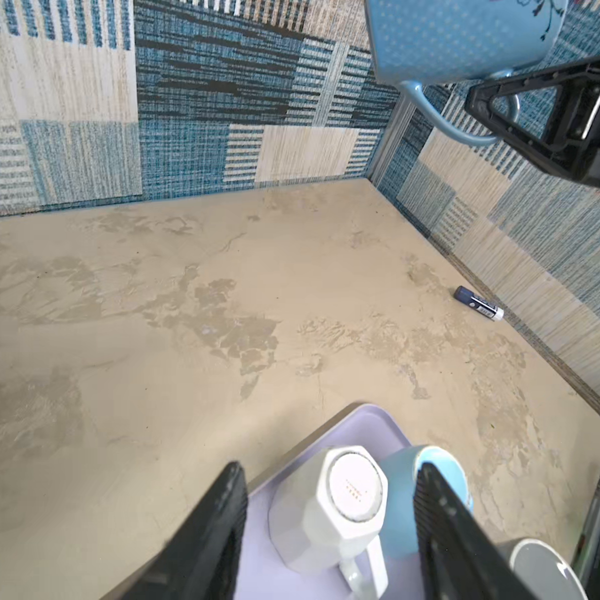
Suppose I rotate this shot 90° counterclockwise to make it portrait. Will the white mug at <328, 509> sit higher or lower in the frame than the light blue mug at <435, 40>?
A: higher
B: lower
B

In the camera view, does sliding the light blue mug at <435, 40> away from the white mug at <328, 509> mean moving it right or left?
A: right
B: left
A

